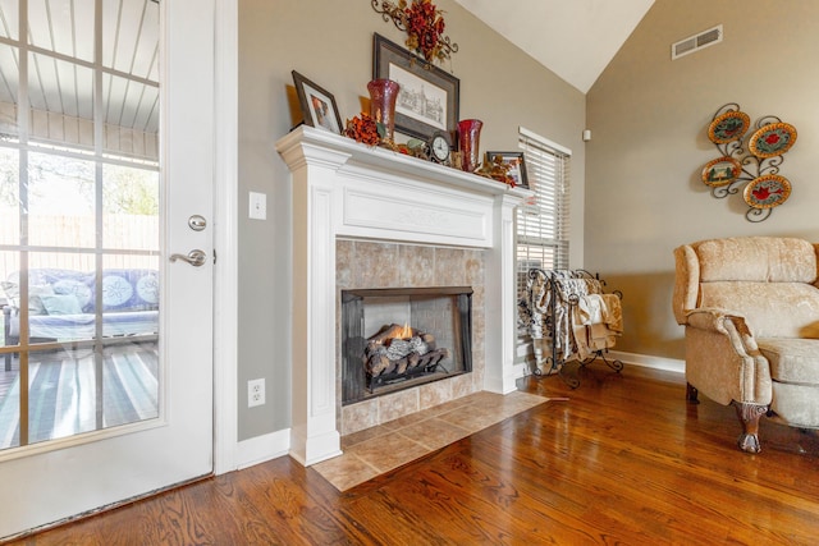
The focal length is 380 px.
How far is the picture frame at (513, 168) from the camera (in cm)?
295.2
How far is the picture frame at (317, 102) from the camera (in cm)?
183.2
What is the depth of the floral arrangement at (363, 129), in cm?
179.3
